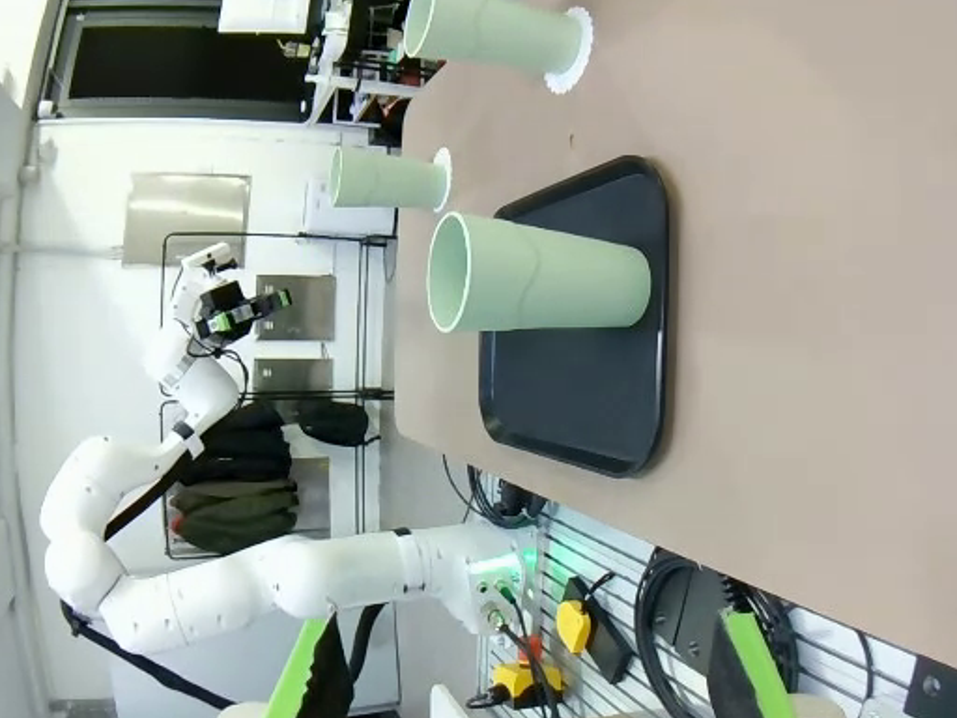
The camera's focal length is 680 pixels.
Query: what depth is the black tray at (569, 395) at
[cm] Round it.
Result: 64 cm
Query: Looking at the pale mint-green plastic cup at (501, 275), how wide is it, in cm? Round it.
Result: 7 cm
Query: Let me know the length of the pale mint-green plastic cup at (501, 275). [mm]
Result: 171 mm
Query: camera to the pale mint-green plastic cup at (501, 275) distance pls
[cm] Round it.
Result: 45 cm
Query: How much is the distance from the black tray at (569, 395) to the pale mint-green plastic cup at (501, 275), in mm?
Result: 208 mm
